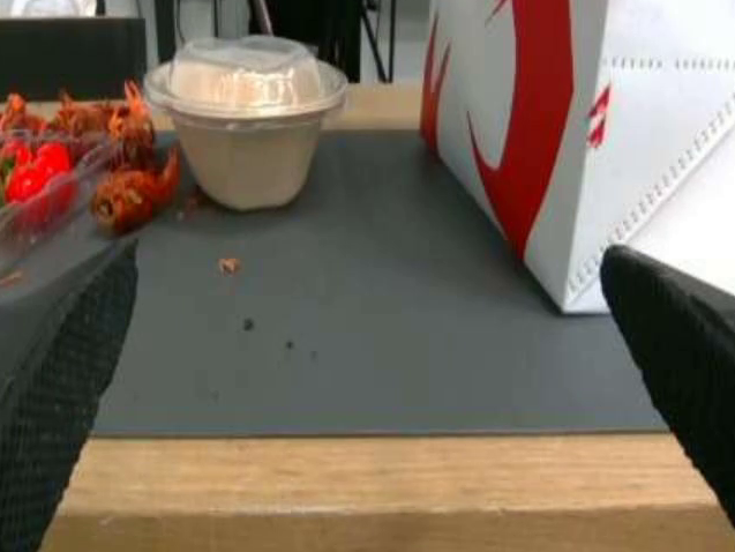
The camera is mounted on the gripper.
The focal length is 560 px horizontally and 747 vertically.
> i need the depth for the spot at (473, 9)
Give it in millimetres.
373 millimeters
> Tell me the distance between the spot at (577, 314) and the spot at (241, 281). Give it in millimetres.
178 millimeters
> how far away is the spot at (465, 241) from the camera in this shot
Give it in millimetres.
362 millimeters
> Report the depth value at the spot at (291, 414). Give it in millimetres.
227 millimeters
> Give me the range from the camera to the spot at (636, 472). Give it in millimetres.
207 millimeters
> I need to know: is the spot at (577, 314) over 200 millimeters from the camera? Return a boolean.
true
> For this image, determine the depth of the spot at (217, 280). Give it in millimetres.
317 millimeters
